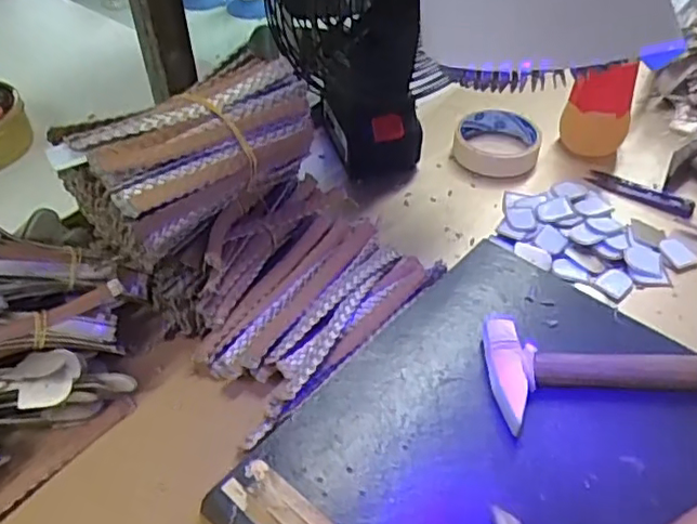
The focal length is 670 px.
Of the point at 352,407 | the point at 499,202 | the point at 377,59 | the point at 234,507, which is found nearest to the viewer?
the point at 234,507

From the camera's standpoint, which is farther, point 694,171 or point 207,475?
point 694,171

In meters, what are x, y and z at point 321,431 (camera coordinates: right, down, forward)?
(-0.017, 0.110, 0.432)

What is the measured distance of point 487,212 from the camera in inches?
24.41

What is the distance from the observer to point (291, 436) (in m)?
0.432

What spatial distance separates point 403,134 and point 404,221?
8.5cm

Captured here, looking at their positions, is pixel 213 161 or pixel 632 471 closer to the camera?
pixel 632 471

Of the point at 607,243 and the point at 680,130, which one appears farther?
the point at 680,130

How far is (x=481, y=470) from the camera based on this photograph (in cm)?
41.7

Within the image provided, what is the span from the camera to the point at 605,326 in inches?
19.37

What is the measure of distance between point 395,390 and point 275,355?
0.295ft

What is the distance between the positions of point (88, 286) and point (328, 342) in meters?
0.186

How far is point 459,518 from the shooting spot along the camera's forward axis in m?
0.395

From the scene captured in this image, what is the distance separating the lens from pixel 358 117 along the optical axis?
0.607 metres

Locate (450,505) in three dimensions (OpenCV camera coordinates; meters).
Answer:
(0.061, 0.146, 0.400)

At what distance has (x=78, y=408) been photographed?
462 mm

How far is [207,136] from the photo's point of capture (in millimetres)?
474

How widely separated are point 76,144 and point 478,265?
314mm

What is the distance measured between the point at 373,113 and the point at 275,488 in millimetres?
345

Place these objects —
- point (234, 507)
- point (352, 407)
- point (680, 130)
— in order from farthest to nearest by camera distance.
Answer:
point (680, 130)
point (352, 407)
point (234, 507)

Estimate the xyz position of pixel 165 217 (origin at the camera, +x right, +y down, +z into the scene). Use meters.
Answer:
(-0.131, -0.032, 0.478)

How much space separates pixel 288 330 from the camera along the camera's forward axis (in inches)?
19.48

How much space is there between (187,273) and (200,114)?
0.391 feet
